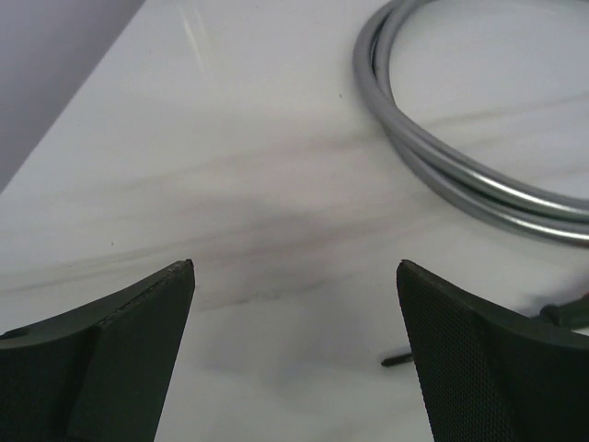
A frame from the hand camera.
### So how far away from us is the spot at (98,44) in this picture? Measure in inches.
It's roughly 13.2 in from the lens.

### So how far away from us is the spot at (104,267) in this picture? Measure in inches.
It's roughly 8.5 in from the lens.

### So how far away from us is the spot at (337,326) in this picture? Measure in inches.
It's roughly 7.5 in from the lens.

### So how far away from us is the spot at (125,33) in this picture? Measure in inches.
It's roughly 13.1 in from the lens.

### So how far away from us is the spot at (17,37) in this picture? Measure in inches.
It's roughly 11.8 in from the lens.

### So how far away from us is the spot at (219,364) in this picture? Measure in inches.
It's roughly 7.3 in from the lens.

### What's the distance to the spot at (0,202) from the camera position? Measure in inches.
Roughly 9.7 in from the viewpoint.

